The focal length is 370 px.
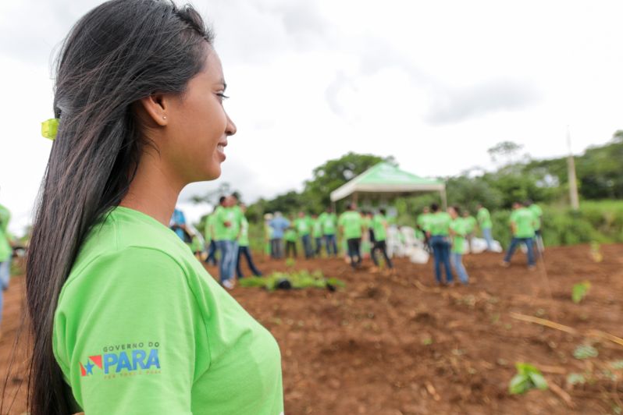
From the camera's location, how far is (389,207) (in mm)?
13476

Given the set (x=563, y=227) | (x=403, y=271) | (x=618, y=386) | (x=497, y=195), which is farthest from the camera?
(x=497, y=195)

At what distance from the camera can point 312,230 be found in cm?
1488

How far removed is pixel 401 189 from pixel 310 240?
4053 millimetres

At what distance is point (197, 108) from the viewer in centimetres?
78

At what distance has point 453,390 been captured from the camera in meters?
2.92

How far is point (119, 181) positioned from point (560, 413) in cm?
313

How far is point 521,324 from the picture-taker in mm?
4696

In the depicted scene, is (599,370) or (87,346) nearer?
(87,346)

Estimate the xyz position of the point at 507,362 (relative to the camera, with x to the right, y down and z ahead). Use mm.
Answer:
(1796, 1423, 3435)

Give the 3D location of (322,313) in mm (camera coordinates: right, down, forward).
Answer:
(154, 1426, 5041)

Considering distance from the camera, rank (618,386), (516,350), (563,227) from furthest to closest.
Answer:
(563,227) > (516,350) > (618,386)

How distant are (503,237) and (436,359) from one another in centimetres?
1372

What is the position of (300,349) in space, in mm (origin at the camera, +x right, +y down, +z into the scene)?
(-113, 1431, 3777)

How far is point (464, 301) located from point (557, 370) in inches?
105

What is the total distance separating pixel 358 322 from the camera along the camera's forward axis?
4678 millimetres

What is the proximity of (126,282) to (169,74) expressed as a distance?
424 millimetres

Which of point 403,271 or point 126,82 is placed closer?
point 126,82

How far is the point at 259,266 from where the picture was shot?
1119cm

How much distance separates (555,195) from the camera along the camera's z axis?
25.3 metres

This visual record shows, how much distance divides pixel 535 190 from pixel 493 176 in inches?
161

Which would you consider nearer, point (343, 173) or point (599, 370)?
point (599, 370)

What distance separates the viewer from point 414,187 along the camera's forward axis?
38.5 ft
